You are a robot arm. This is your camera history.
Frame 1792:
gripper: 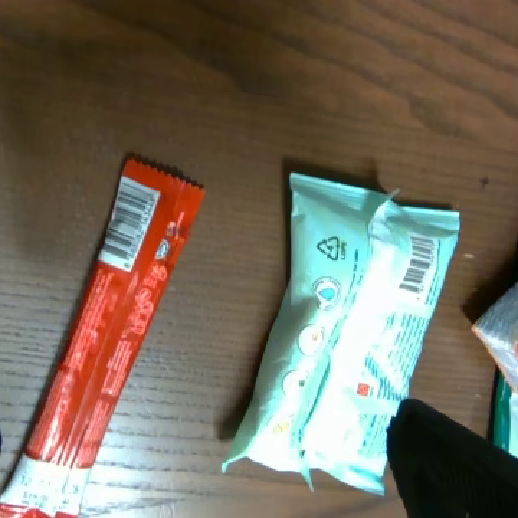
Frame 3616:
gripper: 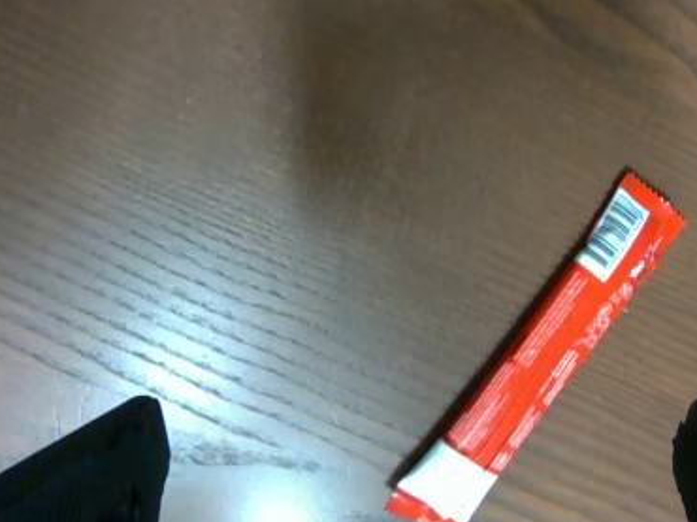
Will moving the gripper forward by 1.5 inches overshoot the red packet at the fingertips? no
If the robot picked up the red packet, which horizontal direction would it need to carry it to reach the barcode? right
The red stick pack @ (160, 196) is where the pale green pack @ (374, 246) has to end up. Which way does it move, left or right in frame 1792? left
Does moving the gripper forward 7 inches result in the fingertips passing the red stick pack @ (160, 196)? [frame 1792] yes
